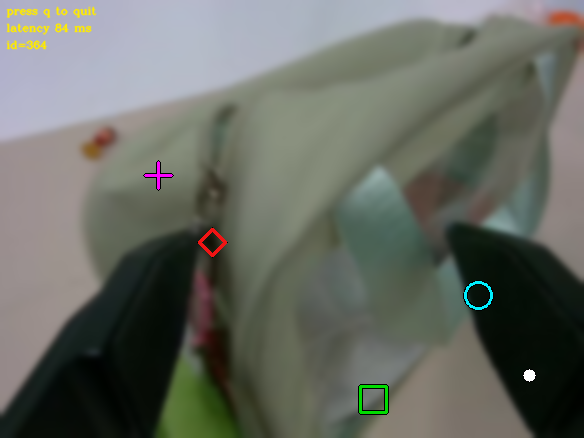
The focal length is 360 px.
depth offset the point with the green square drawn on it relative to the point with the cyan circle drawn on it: 0.09 metres.
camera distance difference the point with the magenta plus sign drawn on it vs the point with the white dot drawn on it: 0.03 metres.
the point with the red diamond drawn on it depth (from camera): 0.10 metres.
